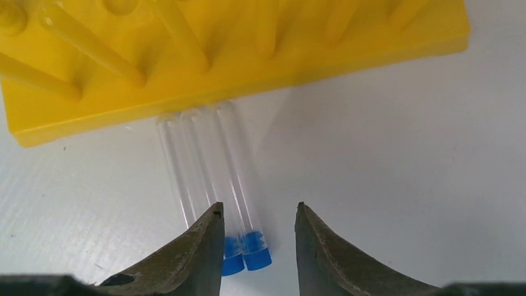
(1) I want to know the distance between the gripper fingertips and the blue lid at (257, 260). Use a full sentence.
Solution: The blue lid at (257, 260) is located 3.4 cm from the end effector's fingertips.
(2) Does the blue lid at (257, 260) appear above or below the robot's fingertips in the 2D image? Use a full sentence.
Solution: In the 2D image, the blue lid at (257, 260) is below the robot's fingertips.
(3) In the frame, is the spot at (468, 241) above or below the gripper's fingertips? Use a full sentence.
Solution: The spot at (468, 241) appears below the gripper's fingertips in the frame.
